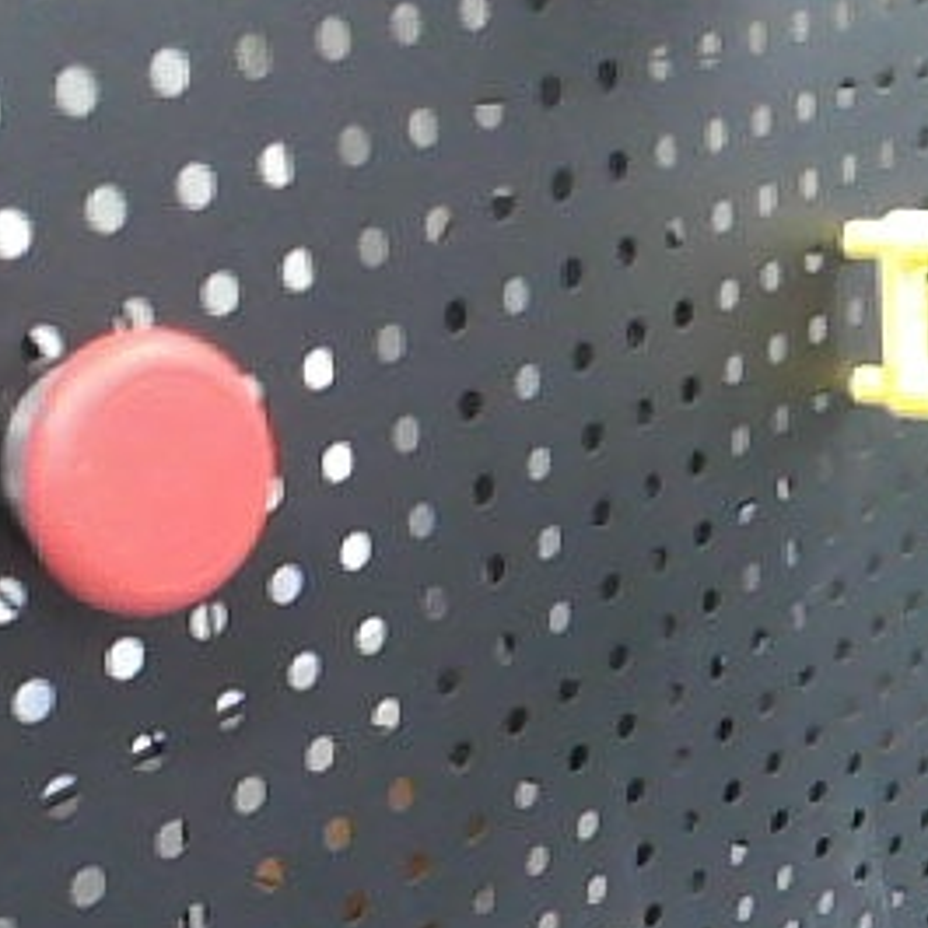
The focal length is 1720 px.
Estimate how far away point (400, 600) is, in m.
0.301
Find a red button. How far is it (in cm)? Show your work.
Pixel: (141, 471)
Opposite edges: (43, 569), (244, 368)
Span in the image = sqrt((244 - 43)^2 + (569 - 368)^2) = 284 px
Real span: about 4.0 cm
Depth = focal length * real span / span in the image = 1720 * 4.0 / 284 = 24.2 cm
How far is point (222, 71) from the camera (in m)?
0.255
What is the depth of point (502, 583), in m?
0.320
